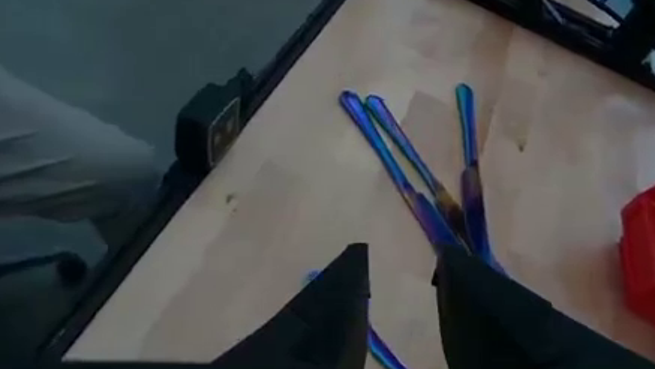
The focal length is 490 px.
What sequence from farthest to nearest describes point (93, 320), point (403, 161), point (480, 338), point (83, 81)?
point (83, 81)
point (403, 161)
point (93, 320)
point (480, 338)

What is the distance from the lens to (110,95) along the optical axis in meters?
1.443

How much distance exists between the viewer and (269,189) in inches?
14.97

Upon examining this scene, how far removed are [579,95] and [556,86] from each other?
0.030 meters

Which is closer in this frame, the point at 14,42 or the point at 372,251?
the point at 372,251

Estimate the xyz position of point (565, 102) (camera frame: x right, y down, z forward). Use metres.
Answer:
(0.281, -0.096, 0.558)

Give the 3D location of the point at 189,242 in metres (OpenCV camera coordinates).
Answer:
(-0.094, 0.039, 0.338)

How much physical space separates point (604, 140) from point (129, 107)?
4.179 ft

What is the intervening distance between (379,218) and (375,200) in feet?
0.056

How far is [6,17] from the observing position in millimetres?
1527

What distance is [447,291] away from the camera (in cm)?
9.1

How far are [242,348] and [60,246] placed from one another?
4.208 ft

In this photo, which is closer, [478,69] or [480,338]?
[480,338]

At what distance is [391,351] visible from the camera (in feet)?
1.067

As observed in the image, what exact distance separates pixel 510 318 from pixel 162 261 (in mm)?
292

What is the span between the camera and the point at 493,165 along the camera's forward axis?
0.461m

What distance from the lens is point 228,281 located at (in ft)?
1.076

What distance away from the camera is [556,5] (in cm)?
65.4

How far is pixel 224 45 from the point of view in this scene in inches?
66.29

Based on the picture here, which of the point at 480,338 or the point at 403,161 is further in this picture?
the point at 403,161

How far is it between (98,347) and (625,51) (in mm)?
677

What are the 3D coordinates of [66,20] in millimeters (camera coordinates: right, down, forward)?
(-830, -524, 1581)

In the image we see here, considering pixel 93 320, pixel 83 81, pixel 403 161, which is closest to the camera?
pixel 93 320
